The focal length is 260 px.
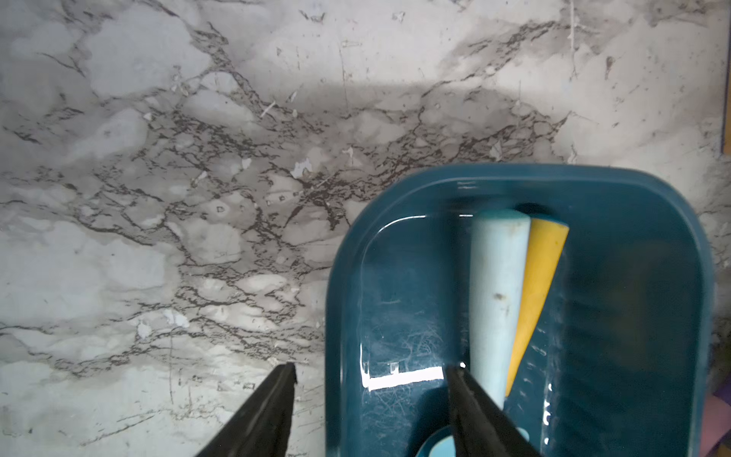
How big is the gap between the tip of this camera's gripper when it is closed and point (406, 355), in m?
0.072

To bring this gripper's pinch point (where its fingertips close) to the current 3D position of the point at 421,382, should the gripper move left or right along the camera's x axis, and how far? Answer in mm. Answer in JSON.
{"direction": "right", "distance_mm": 33}

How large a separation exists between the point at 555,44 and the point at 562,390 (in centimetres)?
21.4

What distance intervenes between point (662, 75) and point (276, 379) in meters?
0.285

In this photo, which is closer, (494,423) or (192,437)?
(494,423)

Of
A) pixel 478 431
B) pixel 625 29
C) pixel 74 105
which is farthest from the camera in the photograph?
pixel 625 29

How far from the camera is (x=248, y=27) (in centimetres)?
13.7

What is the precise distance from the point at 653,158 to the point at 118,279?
0.342 metres

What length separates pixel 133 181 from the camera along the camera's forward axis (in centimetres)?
13.5

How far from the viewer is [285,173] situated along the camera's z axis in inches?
5.72

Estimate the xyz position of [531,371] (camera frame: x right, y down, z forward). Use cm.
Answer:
(11.1, 8.9, 17.6)

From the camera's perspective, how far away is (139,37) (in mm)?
131

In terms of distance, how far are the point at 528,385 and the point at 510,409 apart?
2.0 cm

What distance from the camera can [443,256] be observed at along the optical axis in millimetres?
158

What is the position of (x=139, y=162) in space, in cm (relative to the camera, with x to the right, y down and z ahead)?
(-12.1, -3.5, 13.5)

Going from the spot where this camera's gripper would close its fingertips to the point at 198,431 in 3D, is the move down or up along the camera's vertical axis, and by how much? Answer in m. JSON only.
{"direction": "down", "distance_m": 0.058}

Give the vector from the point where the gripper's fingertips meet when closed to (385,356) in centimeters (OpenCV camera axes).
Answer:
(1.0, 2.1, 6.3)

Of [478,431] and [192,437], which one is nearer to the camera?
[478,431]

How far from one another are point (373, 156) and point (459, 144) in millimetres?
54

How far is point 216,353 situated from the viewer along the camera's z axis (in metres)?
0.147

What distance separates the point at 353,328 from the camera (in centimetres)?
15.3

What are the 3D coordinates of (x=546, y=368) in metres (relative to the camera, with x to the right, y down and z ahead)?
(0.123, 0.087, 0.177)

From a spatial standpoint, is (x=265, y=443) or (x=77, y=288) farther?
(x=77, y=288)

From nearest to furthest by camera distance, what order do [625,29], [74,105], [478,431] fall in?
[478,431] < [74,105] < [625,29]

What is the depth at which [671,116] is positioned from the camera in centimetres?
17.7

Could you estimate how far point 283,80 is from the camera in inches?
5.58
